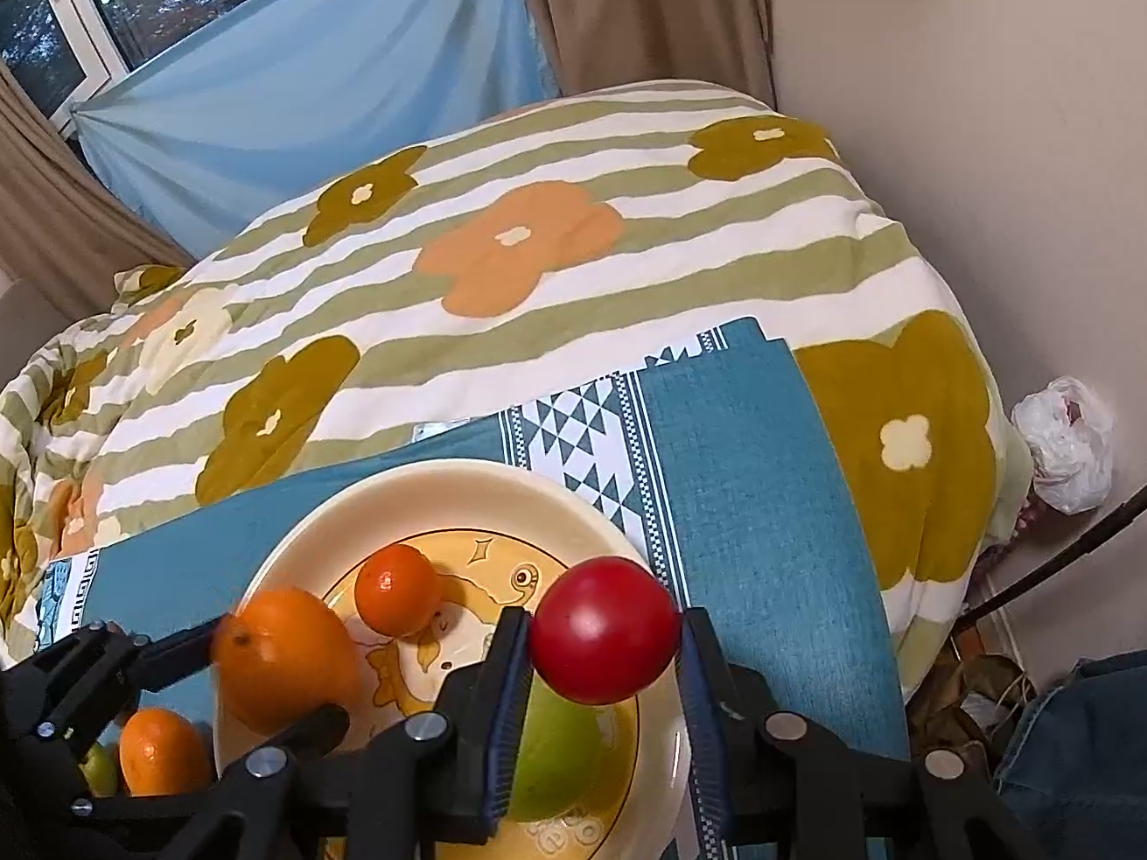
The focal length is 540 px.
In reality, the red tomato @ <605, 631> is 0.031 m wide.
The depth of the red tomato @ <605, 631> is 0.104 m.
